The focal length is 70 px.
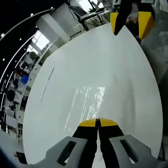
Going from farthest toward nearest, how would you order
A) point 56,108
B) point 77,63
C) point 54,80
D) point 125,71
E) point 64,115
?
point 54,80 → point 77,63 → point 56,108 → point 64,115 → point 125,71

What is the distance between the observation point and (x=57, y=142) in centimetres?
21.0

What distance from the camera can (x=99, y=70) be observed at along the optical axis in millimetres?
256

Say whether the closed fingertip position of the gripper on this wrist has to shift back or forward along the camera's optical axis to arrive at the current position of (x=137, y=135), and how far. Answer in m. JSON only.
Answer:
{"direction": "back", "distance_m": 0.025}

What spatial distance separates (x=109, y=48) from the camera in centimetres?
28.7

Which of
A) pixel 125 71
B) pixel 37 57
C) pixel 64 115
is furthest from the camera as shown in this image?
pixel 37 57

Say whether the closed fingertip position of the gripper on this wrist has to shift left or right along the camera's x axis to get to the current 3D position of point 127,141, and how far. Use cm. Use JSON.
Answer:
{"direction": "right", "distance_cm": 1.8}

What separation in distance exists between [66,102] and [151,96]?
28.0 cm

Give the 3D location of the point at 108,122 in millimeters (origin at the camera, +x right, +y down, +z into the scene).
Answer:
(31, 52, 86)

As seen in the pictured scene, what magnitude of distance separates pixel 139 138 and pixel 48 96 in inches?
17.66

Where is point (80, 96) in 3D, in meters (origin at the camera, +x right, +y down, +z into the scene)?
(-0.013, 0.043, 0.250)

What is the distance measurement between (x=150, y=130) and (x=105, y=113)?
4.80 inches

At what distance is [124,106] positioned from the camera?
0.151 metres

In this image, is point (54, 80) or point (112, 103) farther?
point (54, 80)

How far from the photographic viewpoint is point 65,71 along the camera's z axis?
0.405 metres

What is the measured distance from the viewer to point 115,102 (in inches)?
6.72

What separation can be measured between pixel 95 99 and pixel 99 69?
0.362ft

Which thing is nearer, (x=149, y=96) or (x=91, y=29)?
(x=149, y=96)

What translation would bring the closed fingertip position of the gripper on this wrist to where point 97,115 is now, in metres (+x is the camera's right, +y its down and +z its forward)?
(0.016, 0.031, 0.060)

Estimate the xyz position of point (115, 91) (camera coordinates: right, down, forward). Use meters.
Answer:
(0.082, 0.019, 0.186)

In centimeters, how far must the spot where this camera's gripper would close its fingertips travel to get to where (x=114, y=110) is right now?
6.8

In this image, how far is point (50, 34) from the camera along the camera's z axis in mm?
3429

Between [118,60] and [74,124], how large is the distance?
0.855 ft

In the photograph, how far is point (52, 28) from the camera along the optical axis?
3.079m

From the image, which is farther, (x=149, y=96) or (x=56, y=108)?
(x=56, y=108)

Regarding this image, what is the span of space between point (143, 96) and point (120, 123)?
0.083 m

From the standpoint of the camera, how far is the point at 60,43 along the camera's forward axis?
3.724 m
